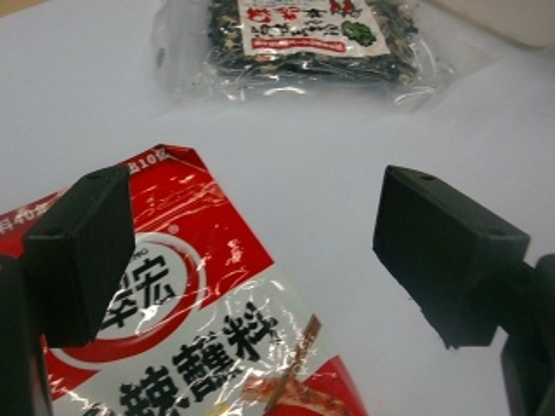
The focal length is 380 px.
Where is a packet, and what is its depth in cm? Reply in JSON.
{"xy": [241, 47], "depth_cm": 30.5}
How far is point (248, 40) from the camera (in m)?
0.307
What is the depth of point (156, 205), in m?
0.224
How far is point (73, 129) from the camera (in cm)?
27.1
